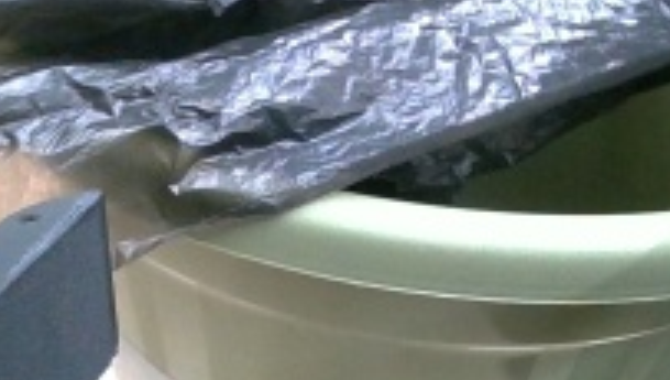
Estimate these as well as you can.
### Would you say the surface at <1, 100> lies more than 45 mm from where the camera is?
Yes

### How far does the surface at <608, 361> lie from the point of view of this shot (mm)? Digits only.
112

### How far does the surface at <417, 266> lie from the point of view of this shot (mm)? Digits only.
97

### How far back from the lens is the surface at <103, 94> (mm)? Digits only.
111

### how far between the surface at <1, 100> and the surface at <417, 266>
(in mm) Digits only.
70

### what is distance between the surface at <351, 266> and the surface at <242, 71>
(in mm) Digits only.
37

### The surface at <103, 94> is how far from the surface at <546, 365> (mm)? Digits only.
80

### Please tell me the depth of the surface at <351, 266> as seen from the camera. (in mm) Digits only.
99

